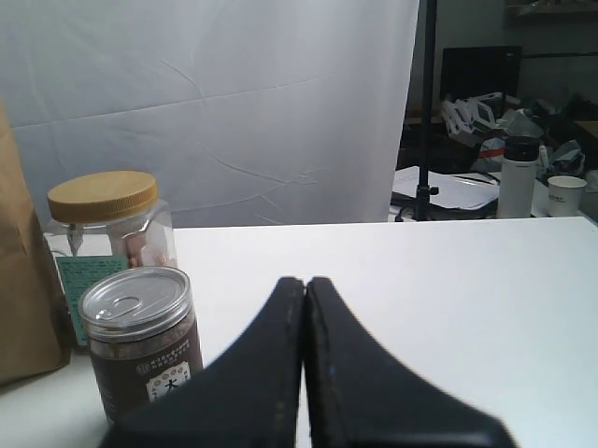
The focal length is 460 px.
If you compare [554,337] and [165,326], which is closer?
[165,326]

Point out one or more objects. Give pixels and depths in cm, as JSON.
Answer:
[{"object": "dark can", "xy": [140, 341], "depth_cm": 30.5}]

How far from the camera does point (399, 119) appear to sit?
1048 millimetres

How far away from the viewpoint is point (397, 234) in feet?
2.197

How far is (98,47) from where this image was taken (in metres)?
0.982

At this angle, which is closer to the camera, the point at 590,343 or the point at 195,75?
the point at 590,343

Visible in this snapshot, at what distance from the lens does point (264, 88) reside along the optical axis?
102.2 cm

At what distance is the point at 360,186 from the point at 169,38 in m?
0.534

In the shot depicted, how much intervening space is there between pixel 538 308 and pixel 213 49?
2.613 feet

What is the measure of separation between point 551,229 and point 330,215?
542mm

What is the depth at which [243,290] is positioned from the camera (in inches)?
21.48

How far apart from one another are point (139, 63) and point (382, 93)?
533 mm

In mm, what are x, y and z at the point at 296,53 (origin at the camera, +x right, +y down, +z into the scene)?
(-3, -329, 997)

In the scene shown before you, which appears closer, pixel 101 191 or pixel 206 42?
pixel 101 191

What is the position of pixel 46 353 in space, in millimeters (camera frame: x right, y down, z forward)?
(-229, 134, 423)

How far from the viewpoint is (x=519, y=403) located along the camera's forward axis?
374mm

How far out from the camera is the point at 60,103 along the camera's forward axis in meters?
1.021

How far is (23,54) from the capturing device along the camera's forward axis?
0.980 metres
